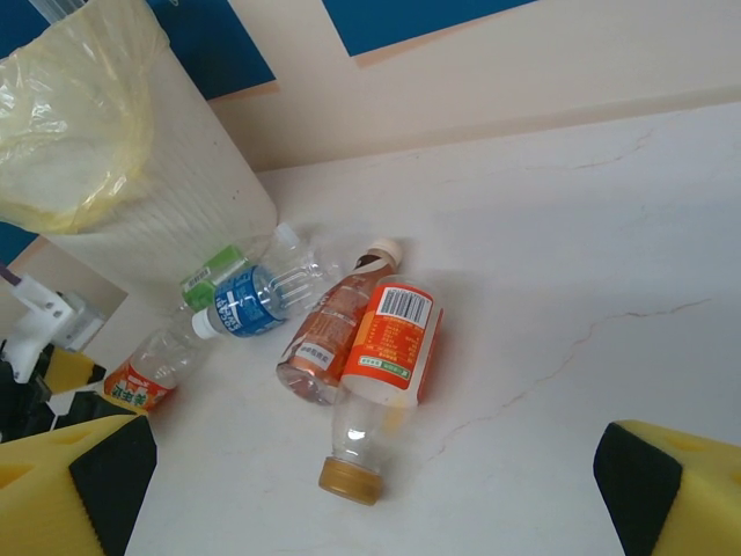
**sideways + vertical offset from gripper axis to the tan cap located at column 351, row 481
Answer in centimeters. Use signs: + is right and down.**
-1.3, 16.8

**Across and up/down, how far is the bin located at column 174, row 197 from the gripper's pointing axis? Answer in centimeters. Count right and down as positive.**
-20.6, 6.4

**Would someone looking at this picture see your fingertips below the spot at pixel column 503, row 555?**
No.

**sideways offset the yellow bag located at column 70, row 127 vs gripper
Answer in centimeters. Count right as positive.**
-25.6

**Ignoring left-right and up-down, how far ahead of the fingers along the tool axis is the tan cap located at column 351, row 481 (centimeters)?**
12.6

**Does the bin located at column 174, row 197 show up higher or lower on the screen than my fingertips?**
Higher.

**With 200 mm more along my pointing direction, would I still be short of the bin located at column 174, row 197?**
Yes.

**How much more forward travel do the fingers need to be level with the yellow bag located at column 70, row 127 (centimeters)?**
32.4

